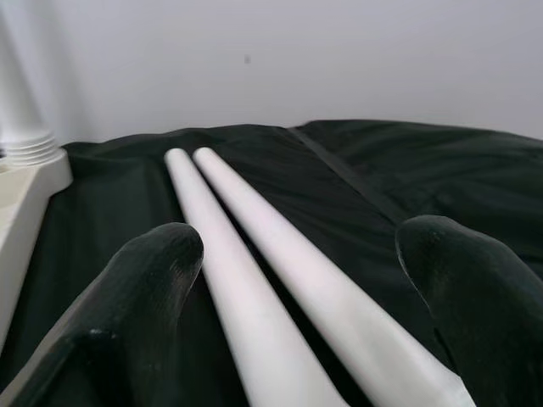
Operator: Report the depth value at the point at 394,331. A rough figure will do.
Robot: 18cm
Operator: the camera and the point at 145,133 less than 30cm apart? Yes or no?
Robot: No
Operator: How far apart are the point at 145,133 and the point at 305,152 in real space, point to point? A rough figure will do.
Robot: 25cm
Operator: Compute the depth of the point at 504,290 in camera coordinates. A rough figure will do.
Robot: 6cm
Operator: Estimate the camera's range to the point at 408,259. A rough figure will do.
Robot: 10cm
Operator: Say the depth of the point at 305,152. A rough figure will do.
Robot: 48cm
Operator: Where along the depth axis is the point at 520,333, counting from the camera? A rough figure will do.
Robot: 6cm
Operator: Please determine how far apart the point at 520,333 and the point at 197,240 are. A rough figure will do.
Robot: 8cm
